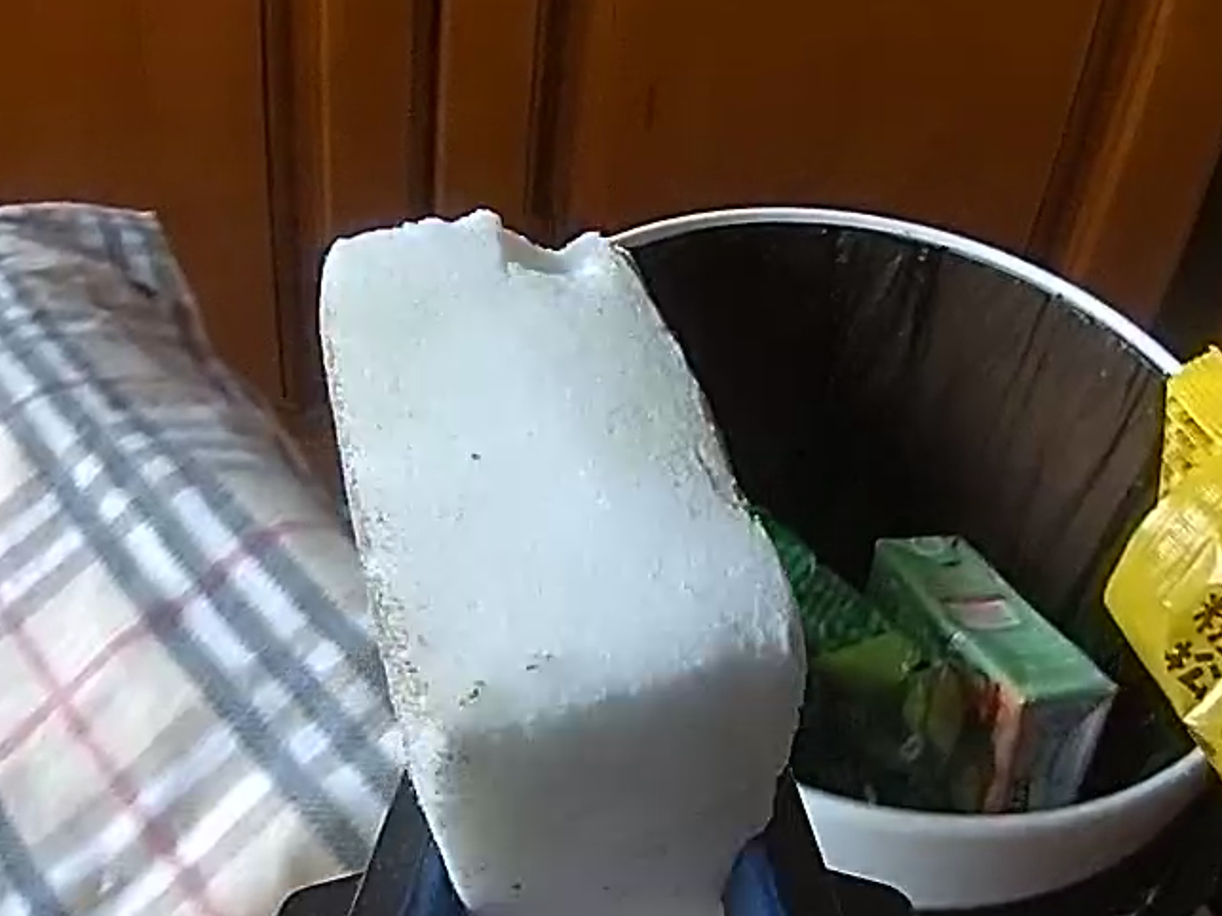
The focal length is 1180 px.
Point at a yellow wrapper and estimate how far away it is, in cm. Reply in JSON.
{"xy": [1215, 586], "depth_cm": 15.7}
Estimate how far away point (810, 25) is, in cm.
58.4
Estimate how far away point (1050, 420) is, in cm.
33.5
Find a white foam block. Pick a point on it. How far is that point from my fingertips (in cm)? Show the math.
Where the fingertips would meet: pixel (583, 800), depth: about 13.1 cm
White foam block: pixel (571, 576), depth: about 7.7 cm
Forward = object depth - fingertip depth = 7.7 - 13.1 = -5.4 cm
Right of the fingertips: about -0.1 cm
Down from the fingertips: about -2.9 cm
Straight-line distance = sqrt(forward^2 + right^2 + down^2) = sqrt((-5.4)^2 + (-0.1)^2 + (-2.9)^2) = 6.1 cm
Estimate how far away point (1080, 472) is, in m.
0.331
